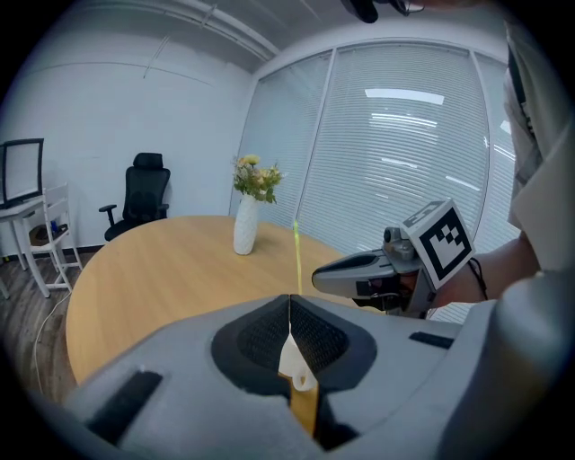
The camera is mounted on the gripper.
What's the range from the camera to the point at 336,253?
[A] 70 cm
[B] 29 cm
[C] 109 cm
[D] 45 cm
A
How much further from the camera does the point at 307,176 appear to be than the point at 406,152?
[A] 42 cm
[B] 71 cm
A
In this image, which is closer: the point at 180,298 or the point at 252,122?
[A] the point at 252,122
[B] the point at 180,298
B
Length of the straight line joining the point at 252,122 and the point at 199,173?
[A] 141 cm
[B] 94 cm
B
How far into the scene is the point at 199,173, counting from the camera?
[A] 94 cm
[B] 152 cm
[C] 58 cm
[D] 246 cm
B
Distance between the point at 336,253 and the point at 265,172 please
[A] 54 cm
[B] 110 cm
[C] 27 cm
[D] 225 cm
A
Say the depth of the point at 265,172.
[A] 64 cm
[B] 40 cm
B
